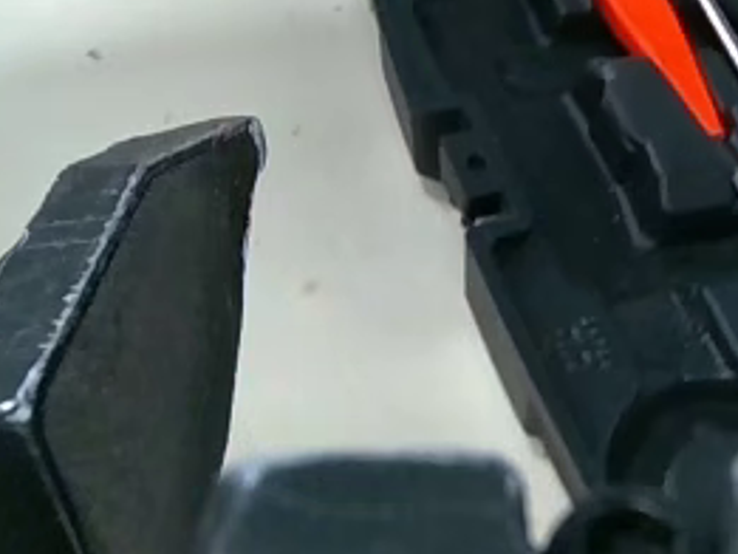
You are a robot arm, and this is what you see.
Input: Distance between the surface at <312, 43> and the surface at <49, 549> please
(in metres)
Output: ~0.252 metres.
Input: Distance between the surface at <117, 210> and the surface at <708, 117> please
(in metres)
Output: ~0.227 metres.
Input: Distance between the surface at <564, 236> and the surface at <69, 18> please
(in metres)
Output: ~0.146 metres.
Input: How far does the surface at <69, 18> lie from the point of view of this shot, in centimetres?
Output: ~30.4 centimetres.
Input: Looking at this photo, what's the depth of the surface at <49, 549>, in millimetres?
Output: ~66 millimetres.
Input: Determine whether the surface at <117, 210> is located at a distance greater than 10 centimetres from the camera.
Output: No.
